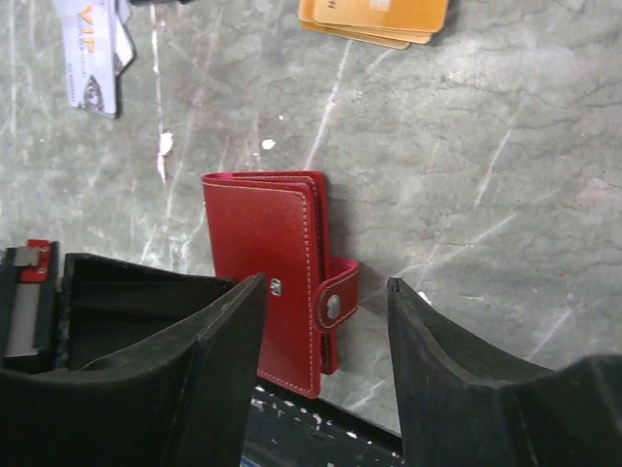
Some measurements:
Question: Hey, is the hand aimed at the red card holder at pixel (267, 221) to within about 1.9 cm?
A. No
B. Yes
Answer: A.

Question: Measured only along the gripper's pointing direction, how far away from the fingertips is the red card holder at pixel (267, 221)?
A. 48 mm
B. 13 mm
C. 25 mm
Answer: A.

